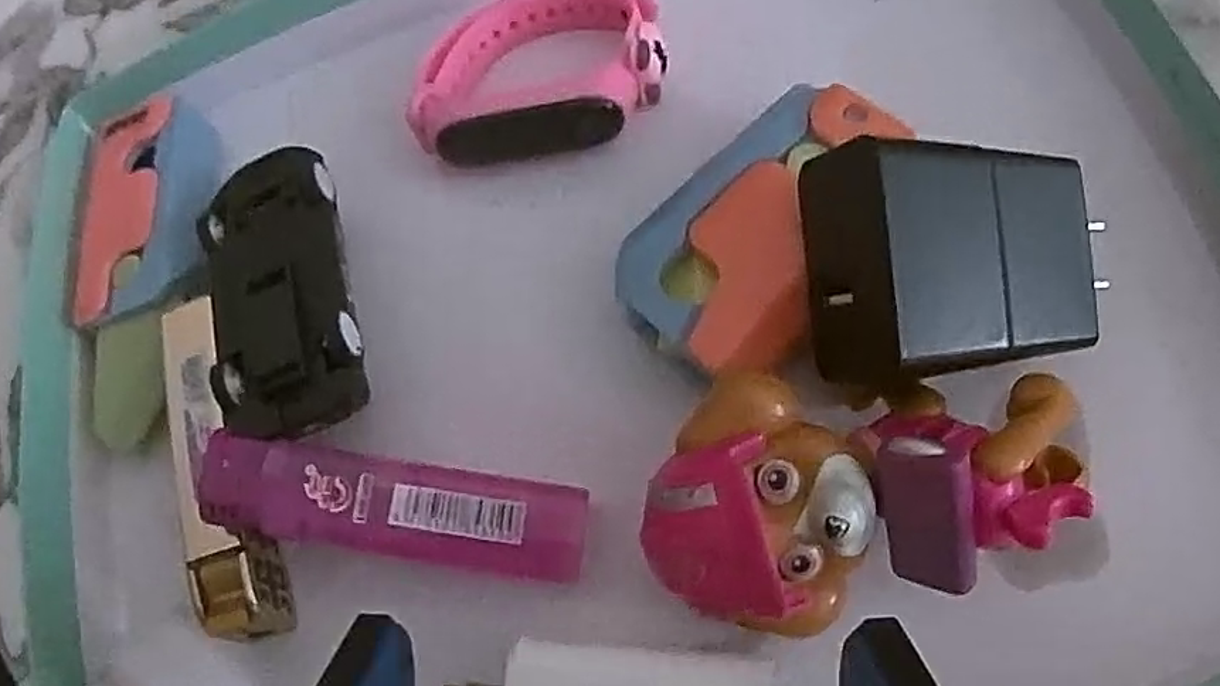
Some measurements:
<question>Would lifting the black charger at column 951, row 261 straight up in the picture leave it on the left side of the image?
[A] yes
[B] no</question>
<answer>[B]</answer>
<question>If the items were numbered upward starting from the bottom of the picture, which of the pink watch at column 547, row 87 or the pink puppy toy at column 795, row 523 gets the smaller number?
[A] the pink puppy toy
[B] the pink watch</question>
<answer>[A]</answer>
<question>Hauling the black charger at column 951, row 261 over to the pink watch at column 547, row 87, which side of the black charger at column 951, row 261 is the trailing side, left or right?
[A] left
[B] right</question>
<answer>[B]</answer>
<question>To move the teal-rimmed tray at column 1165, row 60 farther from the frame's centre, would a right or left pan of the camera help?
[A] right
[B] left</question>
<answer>[B]</answer>
